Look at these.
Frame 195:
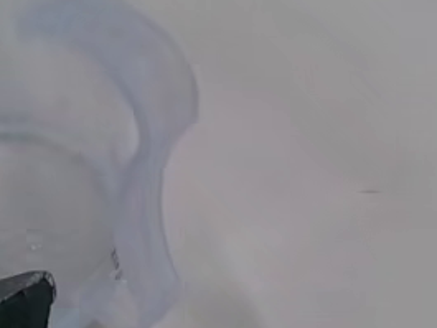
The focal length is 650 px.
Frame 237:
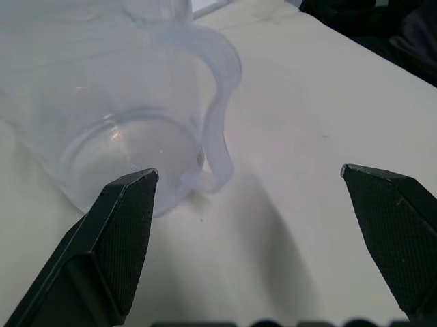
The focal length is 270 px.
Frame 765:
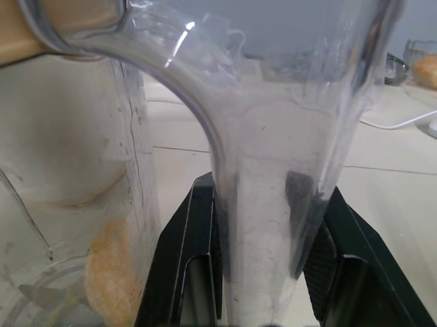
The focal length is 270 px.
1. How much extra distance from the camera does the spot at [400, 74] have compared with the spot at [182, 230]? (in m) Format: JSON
{"result_m": 0.431}
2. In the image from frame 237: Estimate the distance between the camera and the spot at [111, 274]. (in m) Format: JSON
{"result_m": 0.063}
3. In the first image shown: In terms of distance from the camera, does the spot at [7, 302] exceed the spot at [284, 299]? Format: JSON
{"result": false}
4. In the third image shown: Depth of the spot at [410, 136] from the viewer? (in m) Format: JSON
{"result_m": 0.345}
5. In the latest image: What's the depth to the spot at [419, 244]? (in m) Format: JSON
{"result_m": 0.210}
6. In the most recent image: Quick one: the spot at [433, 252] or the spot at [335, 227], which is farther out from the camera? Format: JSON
{"result": "spot at [433, 252]"}
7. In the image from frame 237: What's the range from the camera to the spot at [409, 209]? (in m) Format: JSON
{"result_m": 0.066}
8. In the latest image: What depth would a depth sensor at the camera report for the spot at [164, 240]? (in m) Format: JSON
{"result_m": 0.062}
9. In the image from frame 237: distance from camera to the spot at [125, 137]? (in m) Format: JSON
{"result_m": 0.176}
